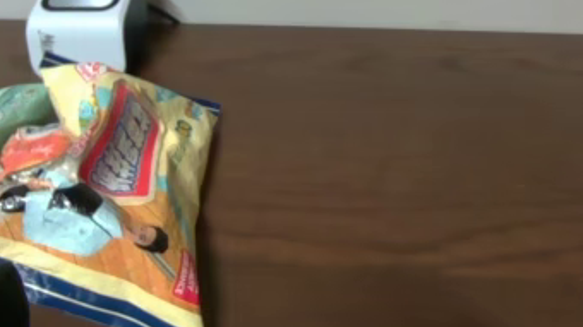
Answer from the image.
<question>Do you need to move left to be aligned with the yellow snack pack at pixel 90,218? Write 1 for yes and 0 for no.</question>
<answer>1</answer>
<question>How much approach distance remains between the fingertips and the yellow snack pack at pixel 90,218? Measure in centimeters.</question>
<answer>roughly 13.6 cm</answer>
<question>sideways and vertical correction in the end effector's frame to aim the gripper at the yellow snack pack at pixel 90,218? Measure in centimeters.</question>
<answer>left 9.6 cm; down 8.0 cm</answer>
